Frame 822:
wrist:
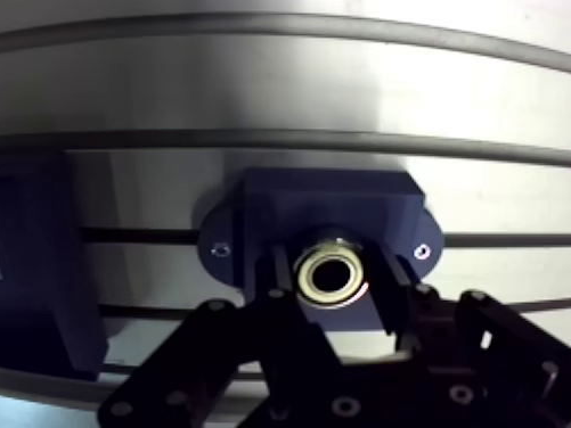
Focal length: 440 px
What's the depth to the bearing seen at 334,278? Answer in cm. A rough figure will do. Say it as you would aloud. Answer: eighteen centimetres
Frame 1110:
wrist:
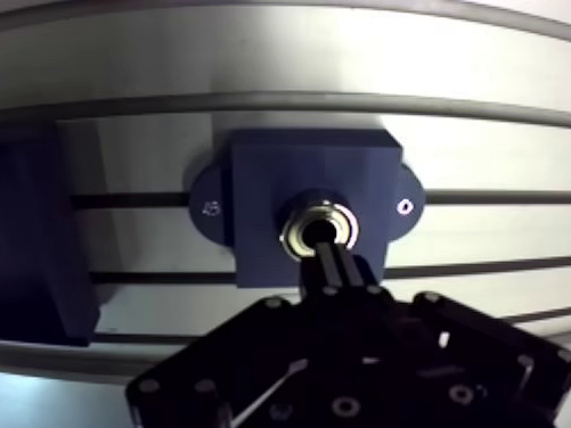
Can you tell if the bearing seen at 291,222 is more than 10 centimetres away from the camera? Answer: yes
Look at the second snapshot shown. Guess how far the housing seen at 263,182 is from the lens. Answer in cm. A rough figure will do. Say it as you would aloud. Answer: nineteen centimetres
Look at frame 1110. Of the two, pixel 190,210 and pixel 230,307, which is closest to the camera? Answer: pixel 190,210
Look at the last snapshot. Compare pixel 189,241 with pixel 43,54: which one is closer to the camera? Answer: pixel 43,54
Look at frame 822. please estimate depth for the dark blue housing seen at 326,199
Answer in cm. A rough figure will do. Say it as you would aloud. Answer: eighteen centimetres
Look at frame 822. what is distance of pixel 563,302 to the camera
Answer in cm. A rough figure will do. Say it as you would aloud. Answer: twenty-five centimetres
